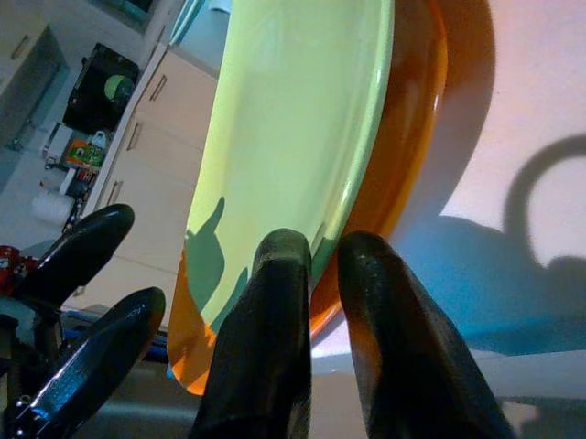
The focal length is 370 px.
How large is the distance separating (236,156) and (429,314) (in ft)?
0.61

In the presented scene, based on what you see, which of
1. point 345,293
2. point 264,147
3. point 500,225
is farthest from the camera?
point 264,147

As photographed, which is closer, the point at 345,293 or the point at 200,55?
the point at 345,293

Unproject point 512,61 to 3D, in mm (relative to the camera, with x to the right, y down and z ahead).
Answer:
(74, -52, 122)

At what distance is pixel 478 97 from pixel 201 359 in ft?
0.60

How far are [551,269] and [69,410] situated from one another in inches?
7.00

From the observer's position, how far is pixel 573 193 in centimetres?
9.4

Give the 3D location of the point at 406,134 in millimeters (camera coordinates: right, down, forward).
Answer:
(39, -28, 124)

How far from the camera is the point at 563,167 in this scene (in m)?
0.10

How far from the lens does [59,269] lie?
20.8 centimetres

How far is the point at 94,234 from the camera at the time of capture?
0.21 meters

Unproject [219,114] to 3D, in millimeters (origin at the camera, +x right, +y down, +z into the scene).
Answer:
(-51, -73, 264)

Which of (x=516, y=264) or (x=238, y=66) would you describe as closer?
(x=516, y=264)

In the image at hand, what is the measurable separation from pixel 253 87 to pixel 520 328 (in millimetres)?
189

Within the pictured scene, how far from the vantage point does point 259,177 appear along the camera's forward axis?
0.20 m

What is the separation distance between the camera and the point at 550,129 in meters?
0.10

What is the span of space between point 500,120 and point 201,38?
0.24 meters

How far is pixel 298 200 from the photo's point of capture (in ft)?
0.50

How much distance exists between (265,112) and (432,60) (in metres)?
0.10

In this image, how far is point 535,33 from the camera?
0.12 meters

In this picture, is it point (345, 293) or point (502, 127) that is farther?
point (502, 127)

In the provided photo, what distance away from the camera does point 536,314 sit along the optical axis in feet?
0.31

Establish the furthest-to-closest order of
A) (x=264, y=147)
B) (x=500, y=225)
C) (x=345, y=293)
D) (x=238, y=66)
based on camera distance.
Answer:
1. (x=238, y=66)
2. (x=264, y=147)
3. (x=500, y=225)
4. (x=345, y=293)
